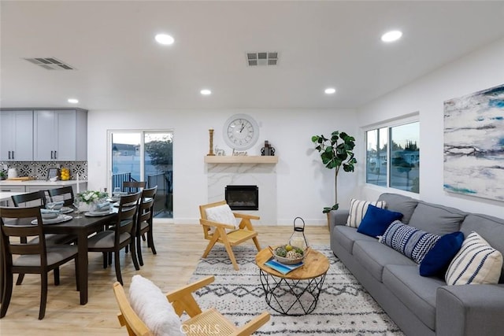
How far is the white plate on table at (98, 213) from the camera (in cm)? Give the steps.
Edge pixels: (84, 214), (112, 212)
Physical size ≈ 33.8 cm
Size in pixels = √((112 − 84)² + (214 − 212)²) = 28 px
Focal length ≈ 240 px
Distance = focal length × physical size / size in pixels = 240 × 33.8 / 28 = 289.7 cm
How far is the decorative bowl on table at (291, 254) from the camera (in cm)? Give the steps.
Edge pixels: (269, 247), (307, 254)
Physical size ≈ 36.6 cm
Size in pixels = √((307 − 269)² + (254 − 247)²) = 39 px
Distance = focal length × physical size / size in pixels = 240 × 36.6 / 39 = 225.2 cm
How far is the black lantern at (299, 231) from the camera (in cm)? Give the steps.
Edge pixels: (302, 218), (295, 247)
Physical size ≈ 31.6 cm
Size in pixels = √((302 − 295)² + (247 − 218)²) = 30 px
Distance = focal length × physical size / size in pixels = 240 × 31.6 / 30 = 252.8 cm
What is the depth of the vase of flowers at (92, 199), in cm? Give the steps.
Edge pixels: (76, 200), (108, 196)
Physical size ≈ 38.2 cm
Size in pixels = √((108 − 76)² + (200 − 196)²) = 32 px
Distance = focal length × physical size / size in pixels = 240 × 38.2 / 32 = 286.5 cm
